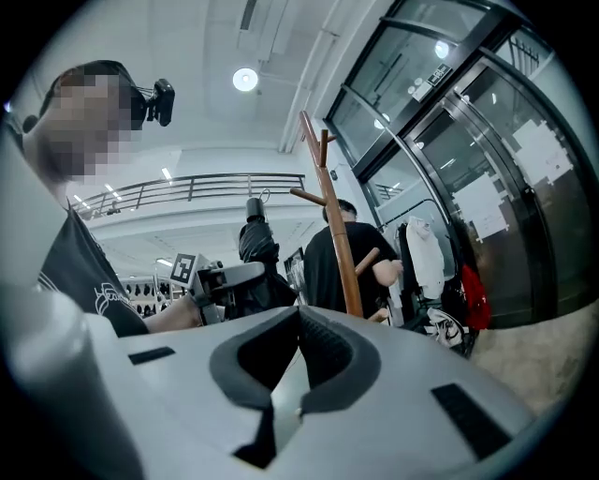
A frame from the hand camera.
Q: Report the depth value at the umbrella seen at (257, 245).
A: ~0.24 meters
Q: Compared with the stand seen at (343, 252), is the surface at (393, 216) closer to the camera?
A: No
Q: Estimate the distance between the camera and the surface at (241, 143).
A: ~3.13 meters
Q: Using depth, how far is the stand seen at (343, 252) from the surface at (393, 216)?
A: ~1.90 meters
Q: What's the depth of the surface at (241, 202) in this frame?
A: ~2.46 meters
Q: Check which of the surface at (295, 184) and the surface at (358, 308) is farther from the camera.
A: The surface at (295, 184)
